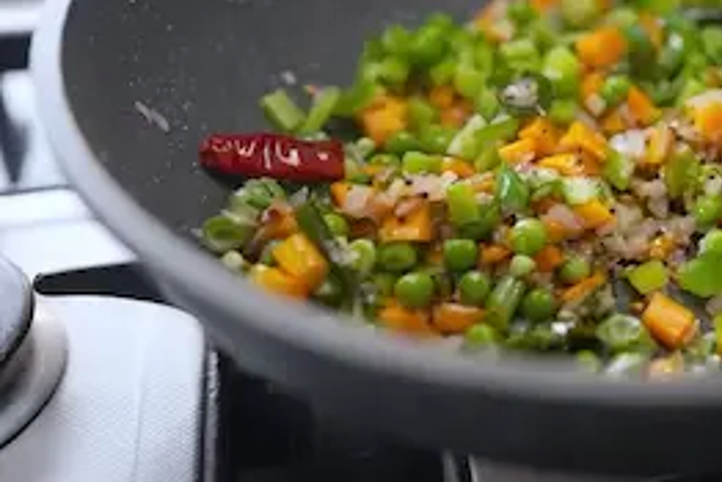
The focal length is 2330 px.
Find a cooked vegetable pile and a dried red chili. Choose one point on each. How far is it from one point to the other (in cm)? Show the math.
Cooked vegetable pile: pixel (673, 169), depth ≈ 56.5 cm
Dried red chili: pixel (274, 158), depth ≈ 55.7 cm
Offset in the image plane ≈ 9.6 cm
Depth offset = 56.5 - 55.7 = 0.8 cm
Total distance = √(offset in the image plane² + depth offset²) = √(9.6² + 0.8²) = 9.6 cm
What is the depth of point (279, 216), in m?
0.54
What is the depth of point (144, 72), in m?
0.55
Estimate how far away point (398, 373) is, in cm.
42.2
